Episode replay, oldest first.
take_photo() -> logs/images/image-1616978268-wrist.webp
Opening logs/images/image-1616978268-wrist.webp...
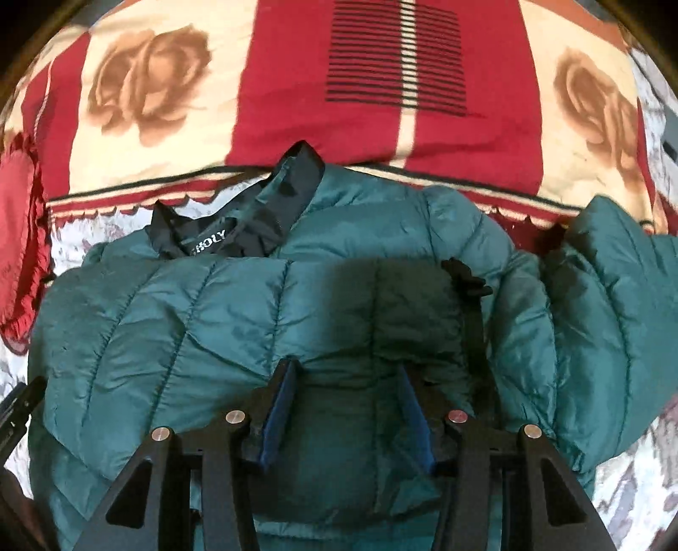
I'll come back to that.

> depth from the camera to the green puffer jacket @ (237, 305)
Roughly 11.7 centimetres.
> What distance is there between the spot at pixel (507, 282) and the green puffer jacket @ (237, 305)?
approx 14.9 centimetres
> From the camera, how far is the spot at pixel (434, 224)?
The spot at pixel (434, 224) sits about 15.9 centimetres away.
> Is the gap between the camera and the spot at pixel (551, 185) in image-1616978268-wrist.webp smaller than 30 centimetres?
Yes.
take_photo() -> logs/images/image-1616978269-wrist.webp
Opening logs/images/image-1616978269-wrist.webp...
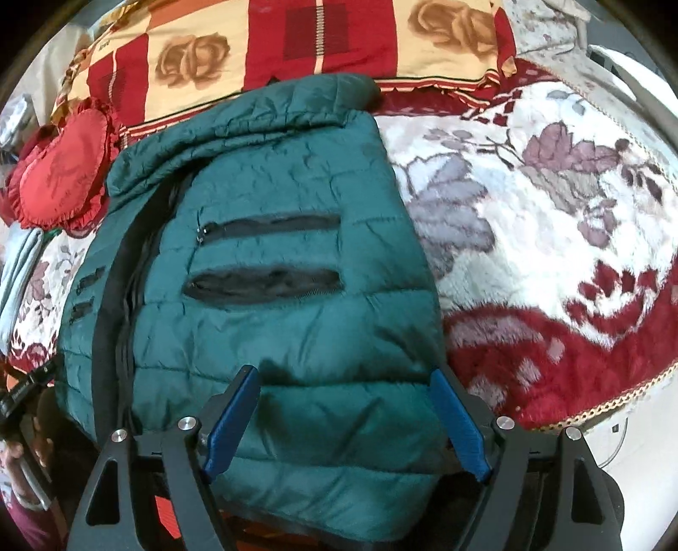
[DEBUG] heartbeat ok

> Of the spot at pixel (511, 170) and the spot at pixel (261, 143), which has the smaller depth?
The spot at pixel (511, 170) sits closer.
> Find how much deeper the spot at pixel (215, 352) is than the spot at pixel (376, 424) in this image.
Around 2.7 centimetres, I think.
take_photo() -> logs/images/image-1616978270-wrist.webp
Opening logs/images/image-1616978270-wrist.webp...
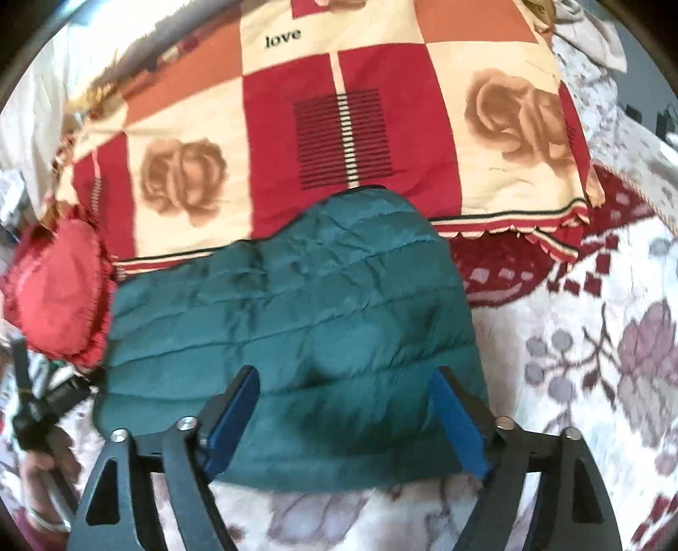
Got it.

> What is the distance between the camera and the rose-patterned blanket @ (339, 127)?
That's 28.3 centimetres.
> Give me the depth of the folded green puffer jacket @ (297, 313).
About 18.3 centimetres.
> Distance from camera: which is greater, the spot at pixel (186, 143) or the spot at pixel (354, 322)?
The spot at pixel (186, 143) is farther.
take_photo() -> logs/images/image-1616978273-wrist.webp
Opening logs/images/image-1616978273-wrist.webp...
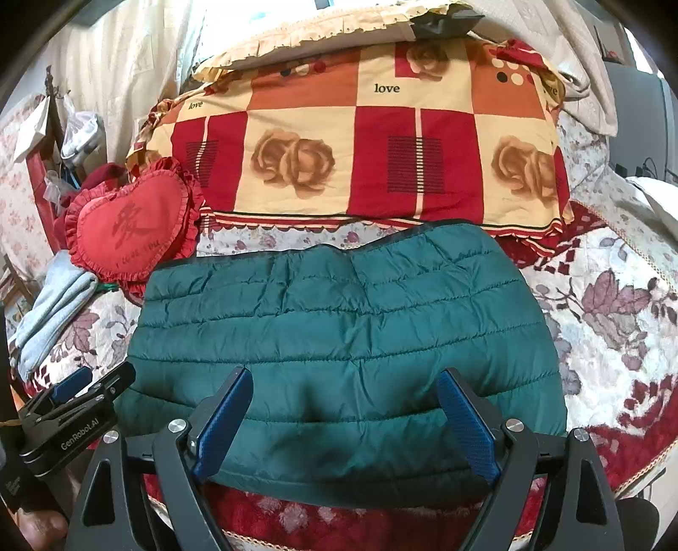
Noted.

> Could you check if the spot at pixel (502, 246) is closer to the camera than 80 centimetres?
Yes.
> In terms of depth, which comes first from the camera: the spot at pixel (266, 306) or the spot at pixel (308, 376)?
It looks like the spot at pixel (308, 376) is nearer.
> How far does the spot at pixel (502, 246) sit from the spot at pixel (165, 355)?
Roughly 55.8 centimetres.
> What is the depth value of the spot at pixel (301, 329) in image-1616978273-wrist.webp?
Around 19.0 centimetres.
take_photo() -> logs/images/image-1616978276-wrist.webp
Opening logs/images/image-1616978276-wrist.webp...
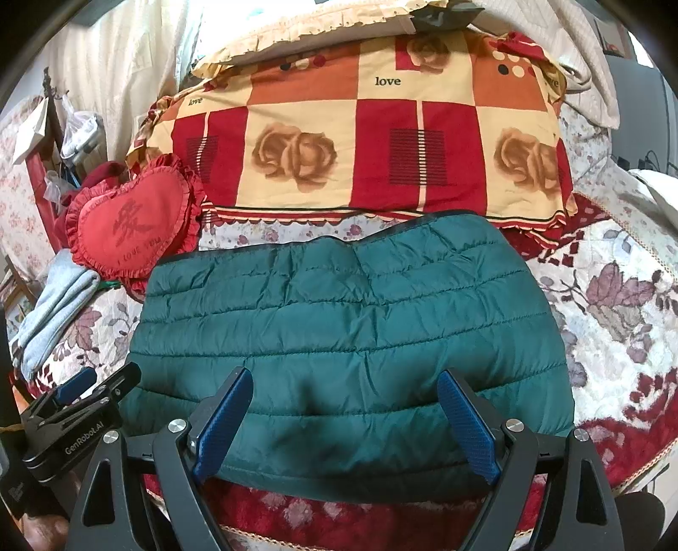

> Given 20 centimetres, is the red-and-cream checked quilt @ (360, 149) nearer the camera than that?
No.
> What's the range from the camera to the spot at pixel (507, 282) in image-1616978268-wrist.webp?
It's 13.3 centimetres away.
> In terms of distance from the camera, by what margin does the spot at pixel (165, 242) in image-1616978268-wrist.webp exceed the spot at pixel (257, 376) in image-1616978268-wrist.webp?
It's 8.0 centimetres deeper.
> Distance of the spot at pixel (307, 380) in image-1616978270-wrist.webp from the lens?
Maybe 15.4 centimetres.
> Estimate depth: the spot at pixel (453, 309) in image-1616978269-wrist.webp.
Maybe 14.8 centimetres.
